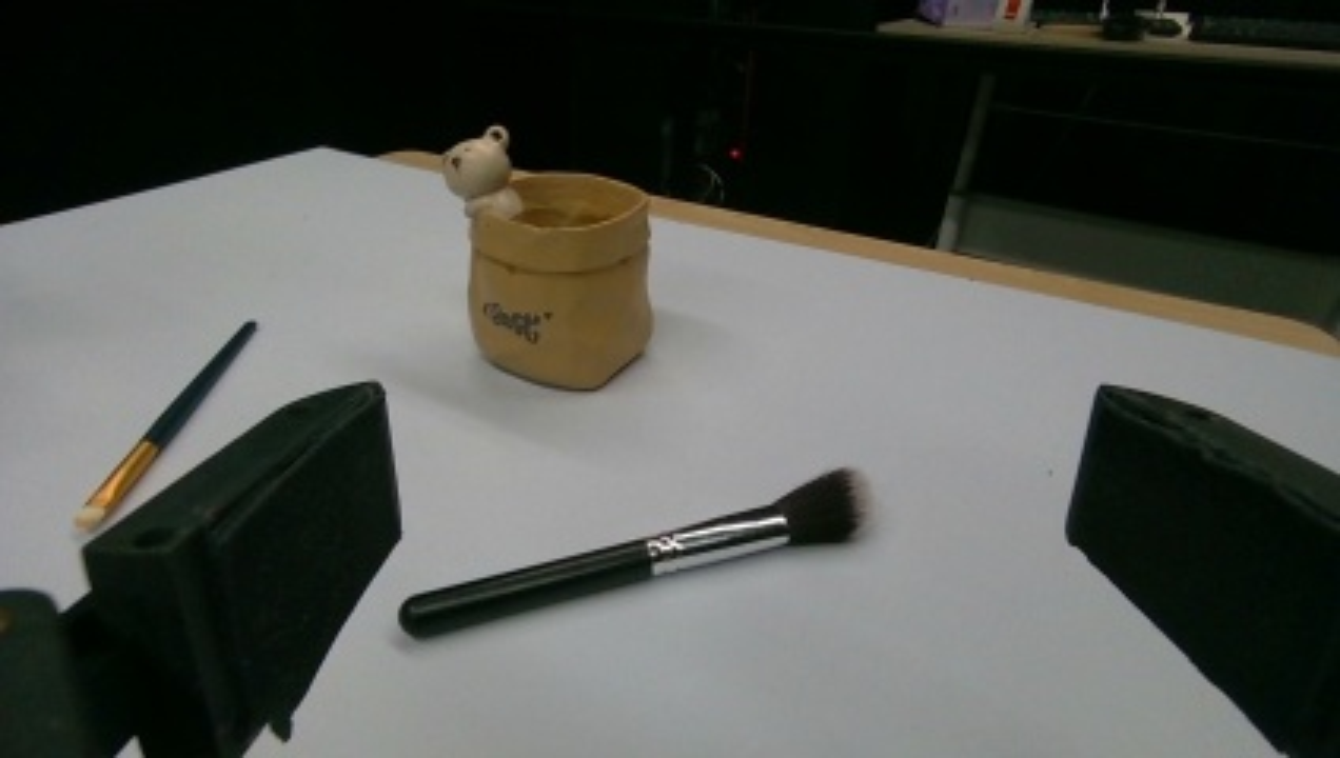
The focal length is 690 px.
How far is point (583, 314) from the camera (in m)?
0.29
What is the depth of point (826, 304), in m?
0.38
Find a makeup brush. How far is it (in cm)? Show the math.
Position in the image: (816, 513)
Edges: (410, 633), (864, 498)
Apparent span = sqrt((864 - 410)^2 + (633 - 498)^2) = 474 px
Physical span ≈ 14.4 cm
Distance = focal length * physical span / apparent span = 690 * 14.4 / 474 = 21.0 cm
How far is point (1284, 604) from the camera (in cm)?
6.1
